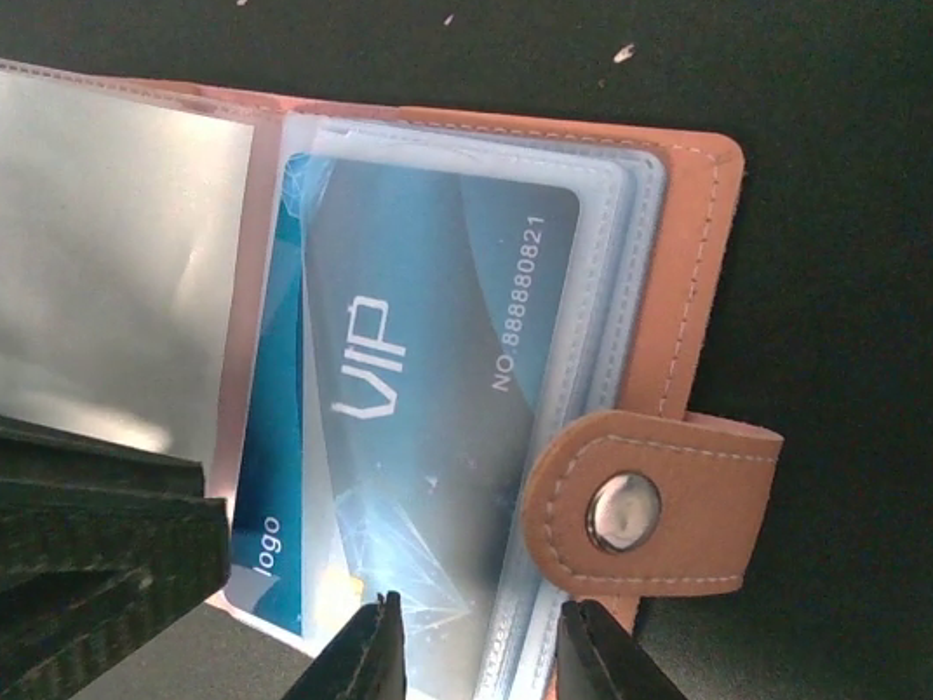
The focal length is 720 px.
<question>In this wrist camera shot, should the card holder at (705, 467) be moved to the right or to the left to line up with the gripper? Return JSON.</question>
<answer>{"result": "left"}</answer>
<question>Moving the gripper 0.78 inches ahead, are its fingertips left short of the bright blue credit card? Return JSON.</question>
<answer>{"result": true}</answer>
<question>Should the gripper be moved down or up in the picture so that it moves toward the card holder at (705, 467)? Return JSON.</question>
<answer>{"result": "up"}</answer>
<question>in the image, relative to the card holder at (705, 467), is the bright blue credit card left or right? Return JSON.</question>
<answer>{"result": "left"}</answer>
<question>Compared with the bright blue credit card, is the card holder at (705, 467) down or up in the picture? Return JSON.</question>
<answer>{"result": "down"}</answer>
